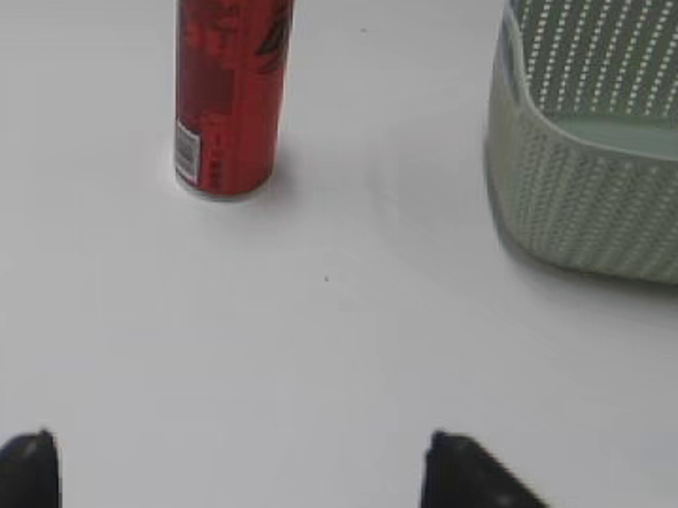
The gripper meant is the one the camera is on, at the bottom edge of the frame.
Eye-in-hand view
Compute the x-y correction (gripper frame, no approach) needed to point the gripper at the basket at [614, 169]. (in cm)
right 17.1 centimeters / down 3.7 centimeters
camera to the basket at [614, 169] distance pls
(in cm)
41.7 centimeters
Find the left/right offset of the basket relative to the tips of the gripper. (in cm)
right 17.1 centimeters
